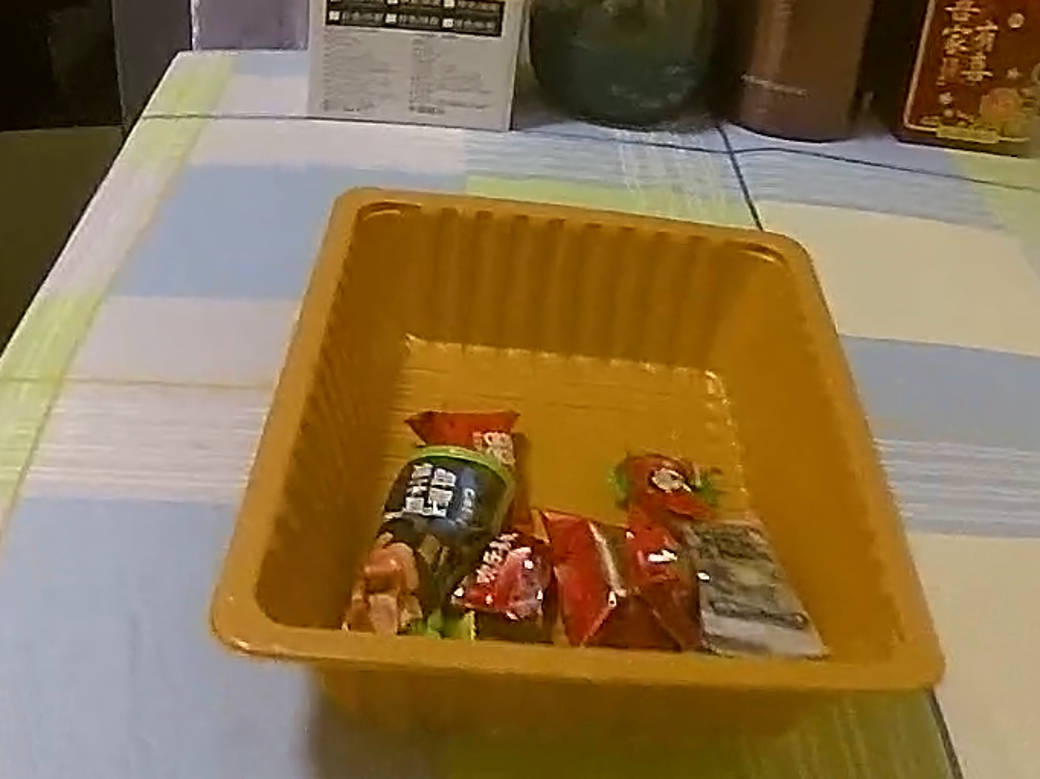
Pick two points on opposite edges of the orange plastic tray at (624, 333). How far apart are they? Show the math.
True size: about 21.3 cm
Edges: (259, 444), (891, 502)
Apparent size = sqrt((891 - 259)^2 + (502 - 444)^2) = 635 px
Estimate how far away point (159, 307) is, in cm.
52.5
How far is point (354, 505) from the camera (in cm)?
41.8
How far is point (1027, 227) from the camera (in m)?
0.685
